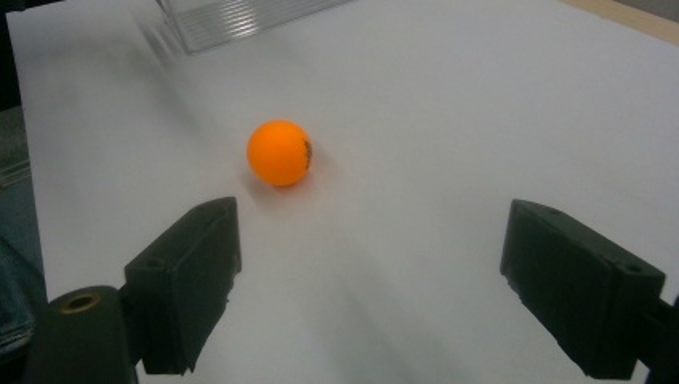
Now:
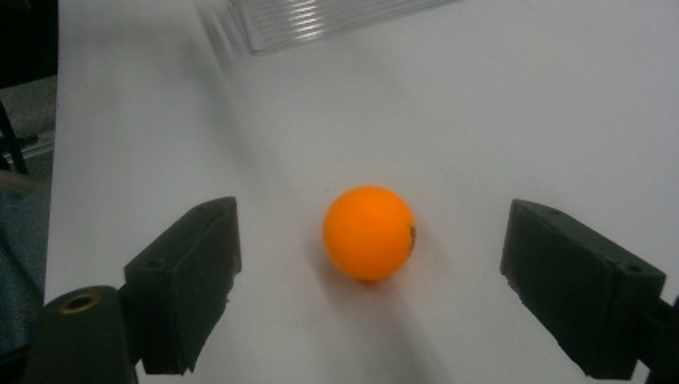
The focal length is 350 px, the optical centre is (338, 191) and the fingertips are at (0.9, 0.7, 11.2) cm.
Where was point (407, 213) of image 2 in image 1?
[303, 134]
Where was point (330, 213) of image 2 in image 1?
[251, 141]
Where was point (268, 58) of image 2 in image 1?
[203, 56]
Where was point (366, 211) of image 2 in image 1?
[273, 133]
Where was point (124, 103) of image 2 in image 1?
[84, 101]
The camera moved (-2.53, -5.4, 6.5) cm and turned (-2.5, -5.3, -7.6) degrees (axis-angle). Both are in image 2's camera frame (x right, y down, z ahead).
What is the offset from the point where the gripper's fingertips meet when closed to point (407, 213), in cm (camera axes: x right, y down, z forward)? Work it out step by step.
In image 1: (303, 134)
Lens distortion: small
Without the rotation = (303, 134) rotated by (2.5, 5.3, 7.6) degrees = (344, 116)
Disparity in y = 116 − 213 = -97 px
Pixels from centre = 116 − 191 = -75 px
Depth = (focal length × move down − pixels from centre × move ahead) ÷ disparity = (350 × (-5.4) − (-75) × 6.5) ÷ (-97) = (-1890 − (-487.5)) ÷ (-97) = -1402.5 ÷ (-97) = 14.5 cm
Right of the camera = (x − centre x) × depth ÷ focal length = (407 − 338) × 14.5 ÷ 350 = 2.9 cm
Down from the camera = (y − centre y) × depth ÷ focal length = (213 − 191) × 14.5 ÷ 350 = 0.9 cm
Offset = (right, down, depth) − fingertips = (2.9, 0.9, 14.5) − (0.9, 0.7, 11.2) = (2.0, 0.2, 3.3) cm
Between the fingers? no
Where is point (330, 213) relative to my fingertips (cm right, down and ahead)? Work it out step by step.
In image 1: (251, 141)
Lens distortion: small
Without the rotation = (251, 141) rotated by (2.5, 5.3, 7.6) degrees = (292, 117)
Disparity in y = 117 − 213 = -96 px
Pixels from centre = 117 − 191 = -74 px
Depth = (focal length × move down − pixels from centre × move ahead) ÷ disparity = (350 × (-5.4) − (-74) × 6.5) ÷ (-96) = (-1890 − (-481)) ÷ (-96) = -1409 ÷ (-96) = 14.7 cm
Right of the camera = (x − centre x) × depth ÷ focal length = (330 − 338) × 14.7 ÷ 350 = -0.3 cm
Down from the camera = (y − centre y) × depth ÷ focal length = (213 − 191) × 14.7 ÷ 350 = 0.9 cm
Offset = (right, down, depth) − fingertips = (-0.3, 0.9, 14.7) − (0.9, 0.7, 11.2) = (-1.2, 0.2, 3.5) cm
Between the fingers? no
